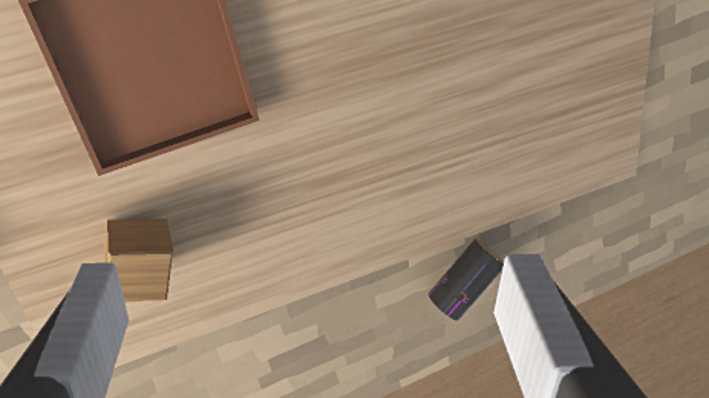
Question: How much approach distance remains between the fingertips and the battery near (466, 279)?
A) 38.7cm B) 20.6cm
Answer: B

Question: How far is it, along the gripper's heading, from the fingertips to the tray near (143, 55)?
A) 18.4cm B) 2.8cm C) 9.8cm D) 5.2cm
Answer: A

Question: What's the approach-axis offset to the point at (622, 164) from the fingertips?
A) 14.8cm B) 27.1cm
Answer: B

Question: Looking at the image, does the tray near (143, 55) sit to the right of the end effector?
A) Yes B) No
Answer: B

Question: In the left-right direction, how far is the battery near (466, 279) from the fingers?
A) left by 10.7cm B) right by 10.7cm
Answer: B

